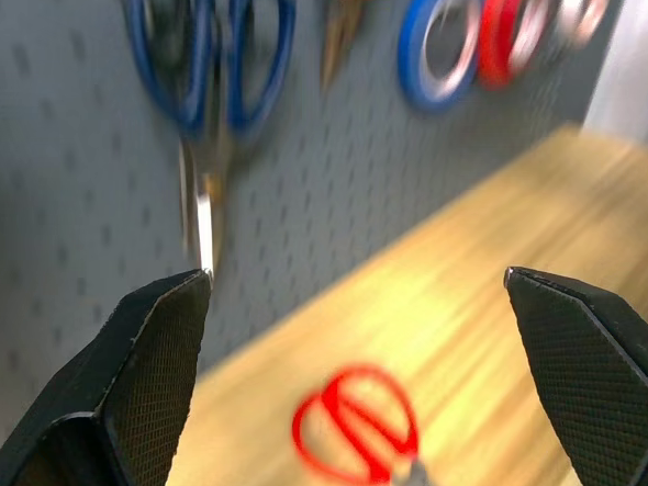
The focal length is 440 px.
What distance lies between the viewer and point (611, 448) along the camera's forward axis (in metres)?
0.068

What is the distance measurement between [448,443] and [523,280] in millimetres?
240

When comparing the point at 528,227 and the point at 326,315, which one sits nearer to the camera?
the point at 326,315

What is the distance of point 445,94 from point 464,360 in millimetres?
230

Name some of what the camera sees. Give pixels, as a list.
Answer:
- red roll (516, 27)

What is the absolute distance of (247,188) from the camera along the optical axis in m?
0.295

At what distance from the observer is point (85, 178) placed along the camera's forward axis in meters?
0.226

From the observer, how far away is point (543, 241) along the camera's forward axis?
0.445 m

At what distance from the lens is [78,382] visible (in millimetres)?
60

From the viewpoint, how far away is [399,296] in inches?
15.52

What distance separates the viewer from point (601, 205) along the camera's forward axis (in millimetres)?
490

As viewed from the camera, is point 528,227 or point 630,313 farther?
point 528,227

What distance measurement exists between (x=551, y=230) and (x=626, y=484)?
441 mm

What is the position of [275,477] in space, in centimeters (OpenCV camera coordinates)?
(-3.3, 15.7, 28.6)

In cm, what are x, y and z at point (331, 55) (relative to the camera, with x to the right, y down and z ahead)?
(0.5, -12.3, 28.3)

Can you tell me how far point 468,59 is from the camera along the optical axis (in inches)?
15.09

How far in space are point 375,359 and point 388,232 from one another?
0.491ft

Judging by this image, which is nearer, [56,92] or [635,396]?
[635,396]
